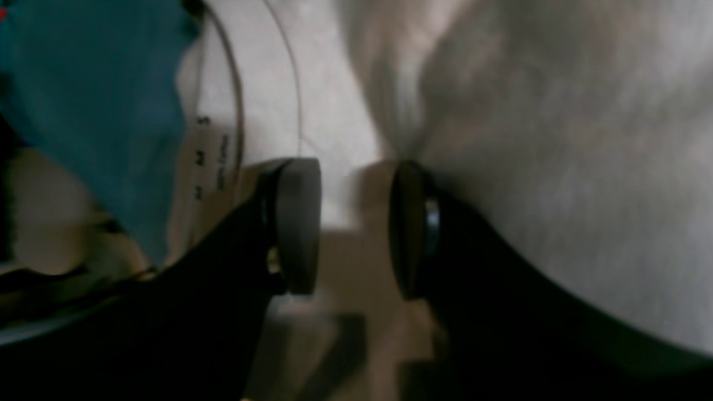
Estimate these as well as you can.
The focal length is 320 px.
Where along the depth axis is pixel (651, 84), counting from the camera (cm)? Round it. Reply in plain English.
Around 9 cm.
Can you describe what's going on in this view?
A black gripper is right up close to a pale, greyish piece of cloth that fills most of the view. A teal-blue piece of material is at the upper left, and the lower left background is dark and blurry.
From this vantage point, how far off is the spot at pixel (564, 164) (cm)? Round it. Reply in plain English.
The depth is 10 cm.
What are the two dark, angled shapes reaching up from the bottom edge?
They look like the black fingers of the gripper.
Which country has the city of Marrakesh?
Morocco.
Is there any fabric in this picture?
Yes, there is.
